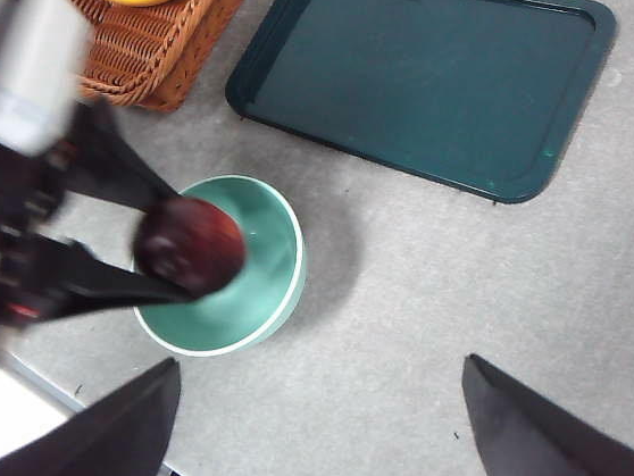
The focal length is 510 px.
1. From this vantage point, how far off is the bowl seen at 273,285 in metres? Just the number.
0.362
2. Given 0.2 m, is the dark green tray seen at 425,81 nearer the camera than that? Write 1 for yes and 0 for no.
0
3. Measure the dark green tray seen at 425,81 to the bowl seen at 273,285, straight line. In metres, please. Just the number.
0.191
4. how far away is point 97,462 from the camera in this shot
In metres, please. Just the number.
0.085
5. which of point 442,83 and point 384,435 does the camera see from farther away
point 442,83
